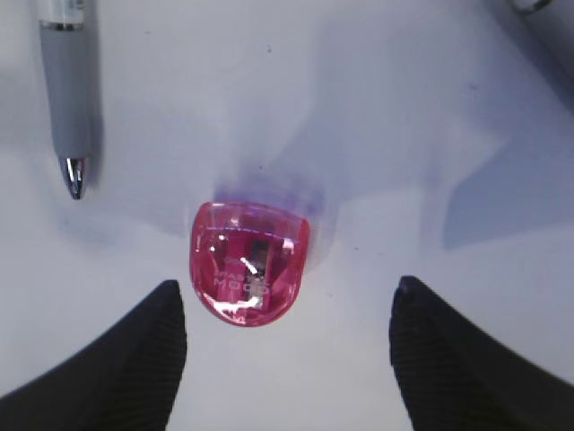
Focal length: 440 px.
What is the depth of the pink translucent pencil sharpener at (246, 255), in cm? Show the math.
Physical size ≈ 4.0 cm
Edge pixels: (232, 323), (257, 204)
Apparent size = √((257 − 232)² + (323 − 204)²) = 122 px
Depth = focal length × physical size / apparent size = 440 × 4.0 / 122 = 14.4 cm
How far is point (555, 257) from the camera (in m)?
0.139
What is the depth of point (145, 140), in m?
0.145
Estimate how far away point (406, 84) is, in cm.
12.5
